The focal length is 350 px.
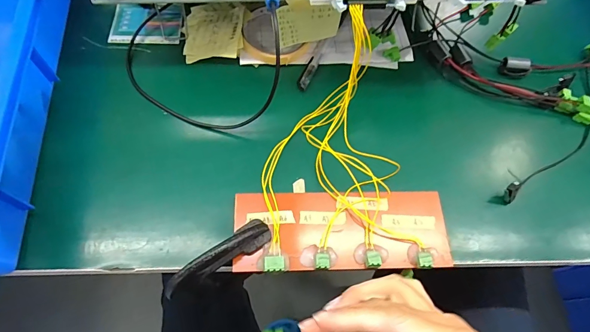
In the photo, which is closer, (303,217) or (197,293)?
(303,217)

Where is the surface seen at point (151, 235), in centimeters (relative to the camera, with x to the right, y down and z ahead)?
(-13.4, 6.5, 32.8)

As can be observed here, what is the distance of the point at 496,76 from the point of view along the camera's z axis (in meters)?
0.426

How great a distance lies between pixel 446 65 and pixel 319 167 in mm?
211

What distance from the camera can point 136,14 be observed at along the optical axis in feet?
1.436

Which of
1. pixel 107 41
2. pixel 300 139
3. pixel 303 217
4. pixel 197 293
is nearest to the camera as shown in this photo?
pixel 303 217

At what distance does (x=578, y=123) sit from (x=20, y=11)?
591mm

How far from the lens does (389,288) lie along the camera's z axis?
0.254m

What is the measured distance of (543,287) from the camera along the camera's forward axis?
1071mm

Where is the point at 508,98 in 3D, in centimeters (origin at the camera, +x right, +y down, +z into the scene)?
(24.7, -7.8, 40.6)

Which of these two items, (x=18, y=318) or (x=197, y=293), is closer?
(x=197, y=293)

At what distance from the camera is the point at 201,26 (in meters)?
0.425

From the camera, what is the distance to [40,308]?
3.109 ft

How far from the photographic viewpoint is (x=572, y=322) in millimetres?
973

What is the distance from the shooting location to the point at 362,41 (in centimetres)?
30.6

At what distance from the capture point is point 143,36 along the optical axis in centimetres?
42.1

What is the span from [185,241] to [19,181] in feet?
0.508

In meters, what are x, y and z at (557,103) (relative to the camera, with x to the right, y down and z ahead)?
(0.298, -0.070, 0.397)

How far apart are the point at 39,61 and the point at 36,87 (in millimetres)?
27

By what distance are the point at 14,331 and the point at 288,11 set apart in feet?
3.601

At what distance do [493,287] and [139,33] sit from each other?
0.570m

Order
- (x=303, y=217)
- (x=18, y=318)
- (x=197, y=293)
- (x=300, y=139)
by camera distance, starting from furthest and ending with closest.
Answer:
(x=18, y=318)
(x=197, y=293)
(x=300, y=139)
(x=303, y=217)

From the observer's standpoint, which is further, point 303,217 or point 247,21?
point 247,21
